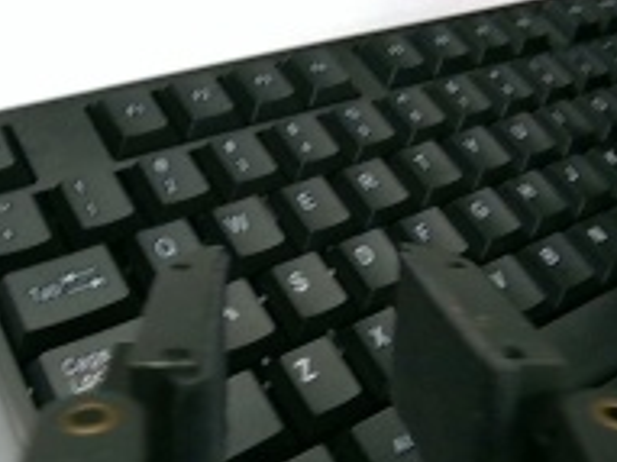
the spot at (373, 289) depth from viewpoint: 6.3 in
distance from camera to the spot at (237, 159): 6.7 in
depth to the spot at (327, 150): 7.1 in
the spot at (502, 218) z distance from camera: 7.2 in
